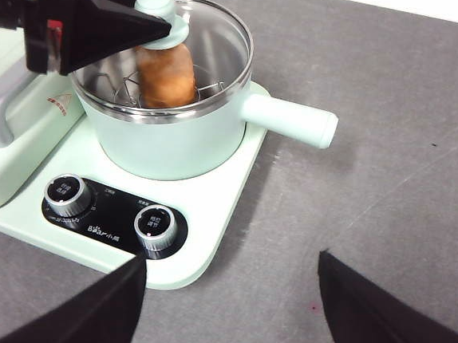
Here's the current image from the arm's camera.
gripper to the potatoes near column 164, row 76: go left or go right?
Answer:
Left
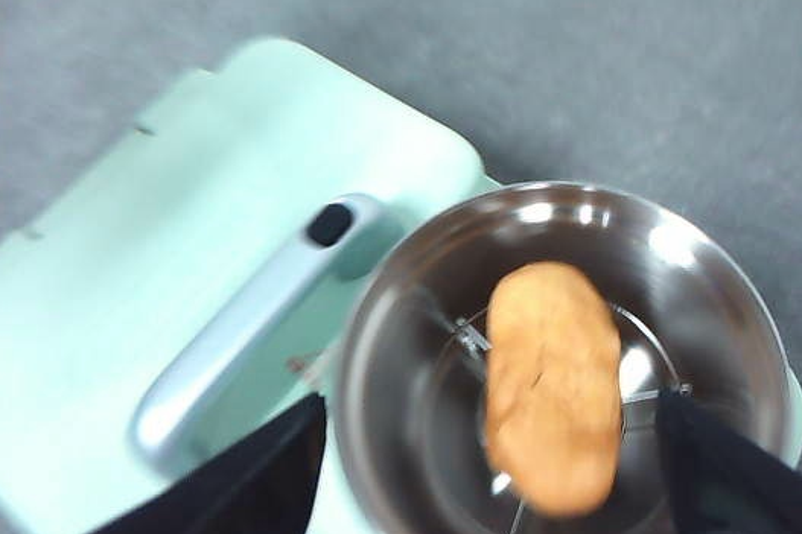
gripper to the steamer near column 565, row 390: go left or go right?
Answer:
Right
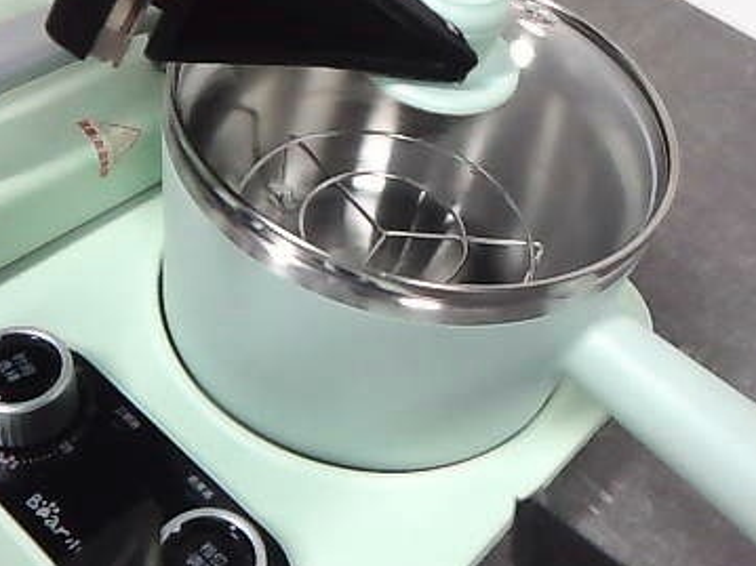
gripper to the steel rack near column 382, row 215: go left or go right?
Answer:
Right
